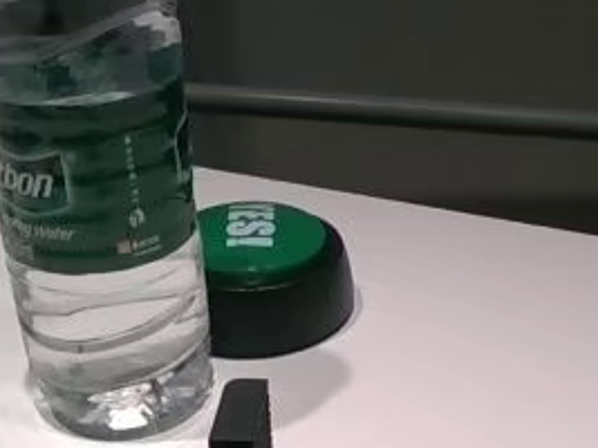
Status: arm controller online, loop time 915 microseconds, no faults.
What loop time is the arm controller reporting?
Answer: 915 microseconds
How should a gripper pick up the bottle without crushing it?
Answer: Grip it gently around the sides and keep it upright, since the thin plastic could dent if squeezed hard.
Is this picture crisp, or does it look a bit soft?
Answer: It looks a bit soft and grainy, without much fine detail.
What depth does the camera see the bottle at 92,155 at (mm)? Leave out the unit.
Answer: 261
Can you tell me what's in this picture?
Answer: A clear plastic water bottle with a green label stands on a white surface beside a black-based green button that says "YES!".
